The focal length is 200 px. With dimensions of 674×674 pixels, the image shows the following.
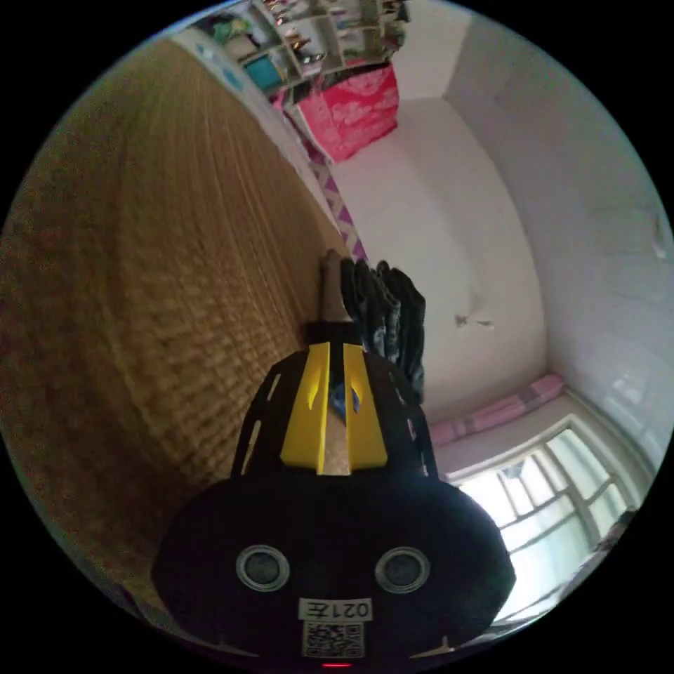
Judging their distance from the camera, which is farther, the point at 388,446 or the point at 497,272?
the point at 497,272

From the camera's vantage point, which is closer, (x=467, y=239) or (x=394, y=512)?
(x=394, y=512)

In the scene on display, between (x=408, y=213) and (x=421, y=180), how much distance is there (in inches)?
20.03

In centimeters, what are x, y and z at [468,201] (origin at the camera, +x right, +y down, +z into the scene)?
(162.5, -180.2, 182.8)

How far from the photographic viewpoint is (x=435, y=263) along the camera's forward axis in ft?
7.127

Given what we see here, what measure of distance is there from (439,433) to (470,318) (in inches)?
66.84

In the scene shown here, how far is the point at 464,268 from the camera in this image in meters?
2.130

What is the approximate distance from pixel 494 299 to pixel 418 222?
143.8 cm

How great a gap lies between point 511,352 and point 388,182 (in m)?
2.876

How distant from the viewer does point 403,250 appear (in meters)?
2.180

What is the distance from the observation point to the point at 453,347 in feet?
7.963

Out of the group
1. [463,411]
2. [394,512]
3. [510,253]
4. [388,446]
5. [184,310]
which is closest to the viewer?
[394,512]

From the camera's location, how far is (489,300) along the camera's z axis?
7.173 feet

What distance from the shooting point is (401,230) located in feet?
6.891

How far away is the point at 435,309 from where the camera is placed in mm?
2335

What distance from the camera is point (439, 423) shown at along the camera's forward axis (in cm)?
271.3

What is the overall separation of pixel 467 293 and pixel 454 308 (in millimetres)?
271

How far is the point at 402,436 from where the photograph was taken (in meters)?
0.068

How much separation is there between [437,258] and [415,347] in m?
2.188

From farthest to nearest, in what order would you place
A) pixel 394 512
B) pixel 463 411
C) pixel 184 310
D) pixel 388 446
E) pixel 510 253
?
1. pixel 463 411
2. pixel 510 253
3. pixel 184 310
4. pixel 388 446
5. pixel 394 512

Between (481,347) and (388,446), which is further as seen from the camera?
(481,347)

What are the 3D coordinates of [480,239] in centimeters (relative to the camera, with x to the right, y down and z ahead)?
(178.9, -131.9, 197.2)

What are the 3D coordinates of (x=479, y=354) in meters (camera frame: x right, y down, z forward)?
(1.936, 0.175, 2.392)
